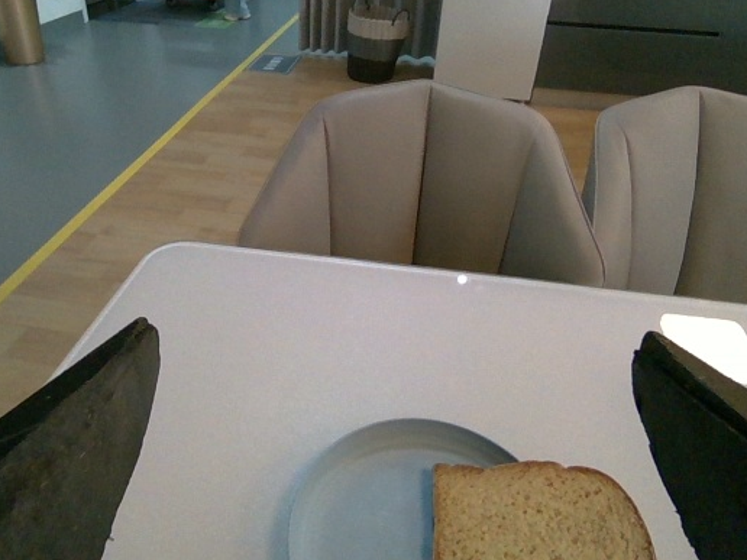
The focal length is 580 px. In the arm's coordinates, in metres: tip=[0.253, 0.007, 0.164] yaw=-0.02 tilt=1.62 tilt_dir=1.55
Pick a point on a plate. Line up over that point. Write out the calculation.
Plate: pixel (362, 502)
Going straight down, the gripper lands: below the image
Offset right in the image ≈ 0.019 m
Offset up in the image ≈ 0.214 m
Image right, in the arm's axes = (cos(yaw), sin(yaw)) = (cos(-0.02), sin(-0.02)) = (1.000, -0.020)
Image up, in the arm's axes = (-sin(yaw), cos(yaw)) = (0.020, 1.000)
Move = offset right * image right + offset up * image up = 0.019 * (1.000, -0.020) + 0.214 * (0.020, 1.000) = (0.023, 0.214) m
Target = tip + move = (0.253, 0.007) + (0.023, 0.214) = (0.276, 0.221) m
Length of the move = sqrt(0.023^2 + 0.214^2) = 0.215 m
Lined up to begin with (within 0.02 m)? 0.215 >= 0.02, so no
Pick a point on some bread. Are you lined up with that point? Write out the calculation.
Bread: pixel (533, 511)
Going straight down, the gripper lands: below the image
Offset right in the image ≈ 0.134 m
Offset up in the image ≈ 0.181 m
Image right, in the arm's axes = (cos(yaw), sin(yaw)) = (cos(-0.02), sin(-0.02)) = (1.000, -0.020)
Image up, in the arm's axes = (-sin(yaw), cos(yaw)) = (0.020, 1.000)
Move = offset right * image right + offset up * image up = 0.134 * (1.000, -0.020) + 0.181 * (0.020, 1.000) = (0.138, 0.178) m
Target = tip + move = (0.253, 0.007) + (0.138, 0.178) = (0.391, 0.185) m
Length of the move = sqrt(0.138^2 + 0.178^2) = 0.225 m
Lined up (within 0.02 m)? 0.225 >= 0.02, so no
